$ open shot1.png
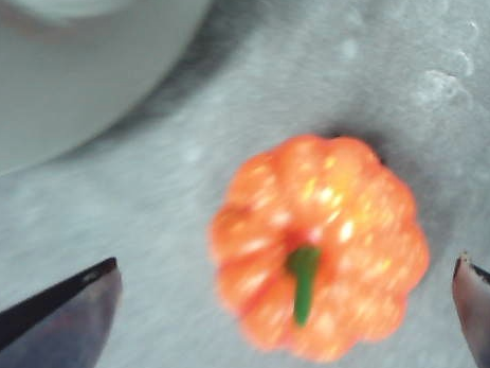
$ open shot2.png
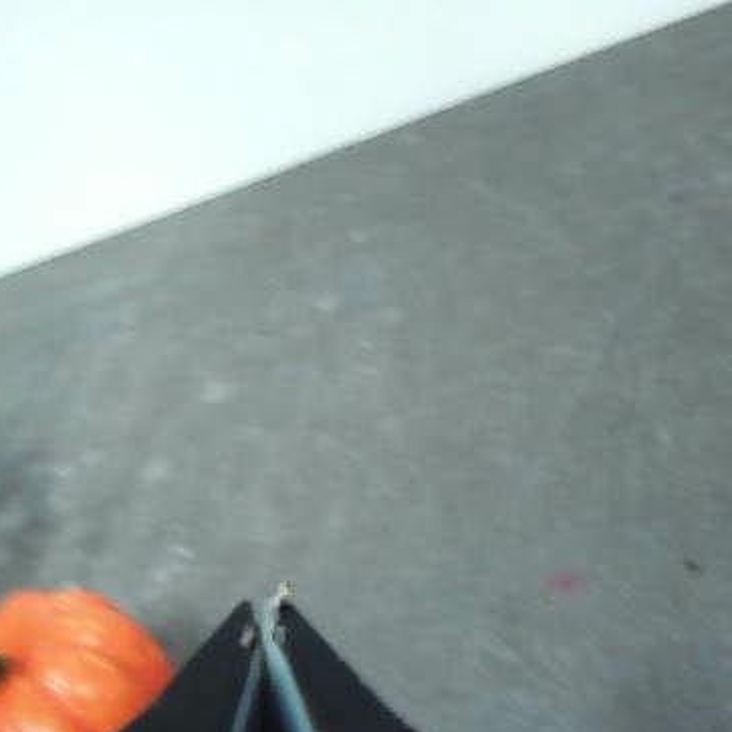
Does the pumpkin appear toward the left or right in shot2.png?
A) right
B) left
B)
